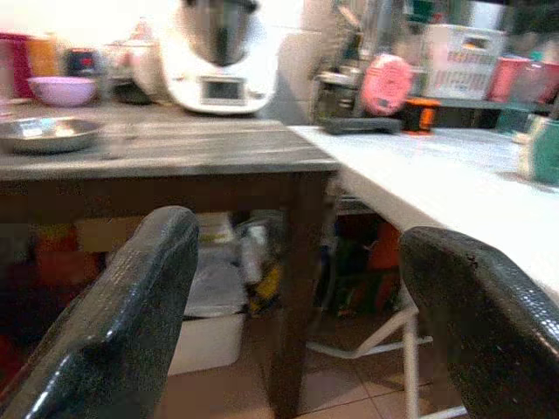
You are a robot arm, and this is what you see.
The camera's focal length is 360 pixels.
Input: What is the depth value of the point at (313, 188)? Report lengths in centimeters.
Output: 62.6cm
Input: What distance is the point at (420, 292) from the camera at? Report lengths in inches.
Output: 3.7in
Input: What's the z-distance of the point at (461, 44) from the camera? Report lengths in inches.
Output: 38.1in
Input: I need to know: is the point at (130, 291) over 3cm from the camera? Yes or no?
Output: Yes
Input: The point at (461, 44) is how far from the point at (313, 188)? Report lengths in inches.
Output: 27.2in
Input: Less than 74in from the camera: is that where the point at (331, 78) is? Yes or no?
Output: Yes
